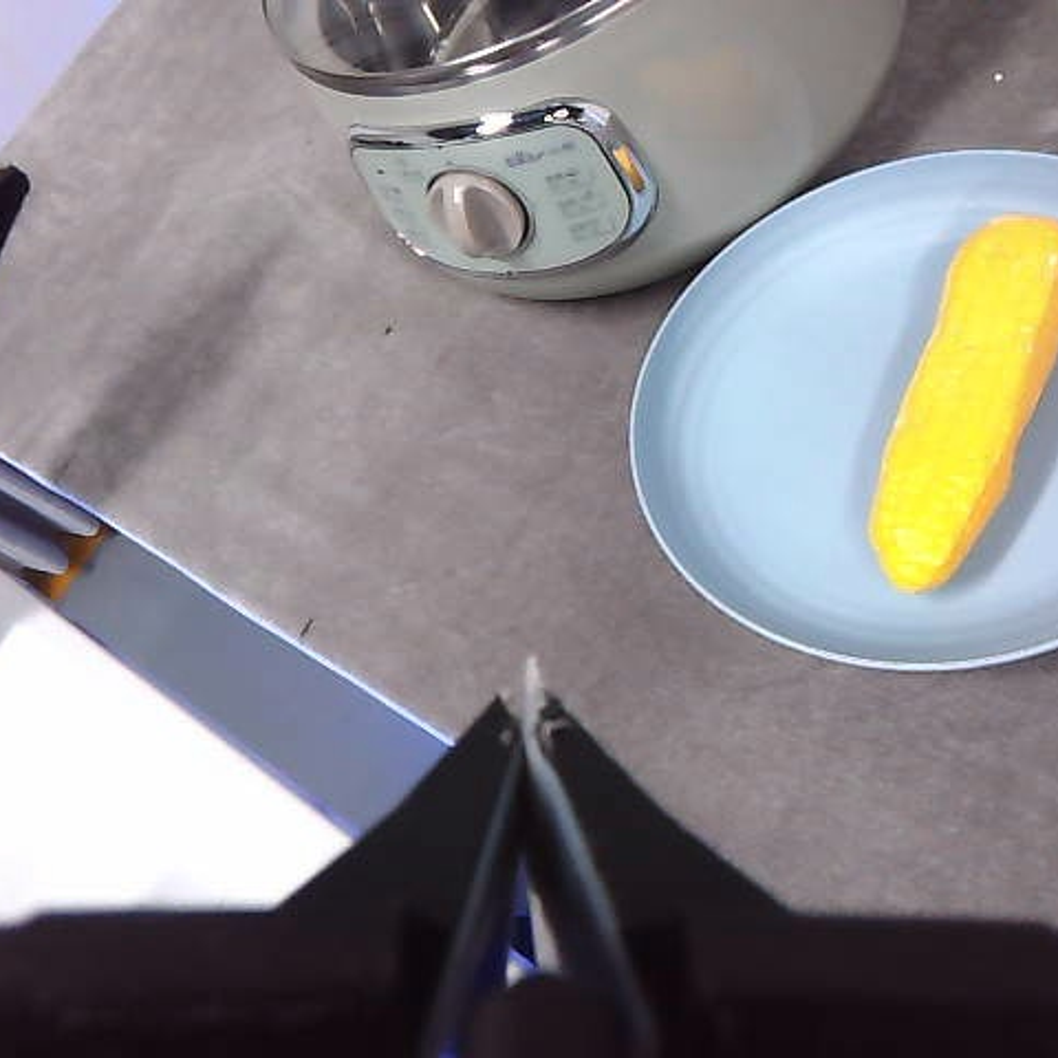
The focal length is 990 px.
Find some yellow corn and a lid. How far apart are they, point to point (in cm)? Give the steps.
Yellow corn: at (1017, 276), depth ≈ 31.6 cm
Lid: at (360, 45), depth ≈ 39.6 cm
Offset across the image ≈ 24.8 cm
Depth offset = 39.6 - 31.6 = 8.0 cm
Straight-line distance = √(offset across the image² + depth offset²) = √(24.8² + 8.0²) = 26.1 cm
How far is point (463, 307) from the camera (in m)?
0.477
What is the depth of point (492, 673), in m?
0.380
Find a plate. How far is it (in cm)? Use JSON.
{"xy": [781, 362], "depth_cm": 38.1}
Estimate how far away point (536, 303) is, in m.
0.458
